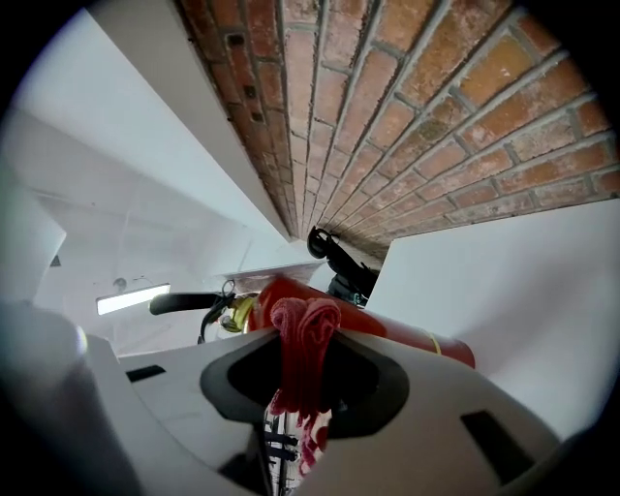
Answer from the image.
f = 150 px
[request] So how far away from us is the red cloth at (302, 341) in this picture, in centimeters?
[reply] 8.9 cm
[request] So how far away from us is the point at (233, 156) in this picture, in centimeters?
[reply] 36.0 cm
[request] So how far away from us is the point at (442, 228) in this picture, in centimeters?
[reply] 37.3 cm
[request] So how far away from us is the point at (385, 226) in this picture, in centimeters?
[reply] 59.9 cm
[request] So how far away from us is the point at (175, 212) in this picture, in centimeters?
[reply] 181.6 cm
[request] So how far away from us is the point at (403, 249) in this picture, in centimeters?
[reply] 56.1 cm
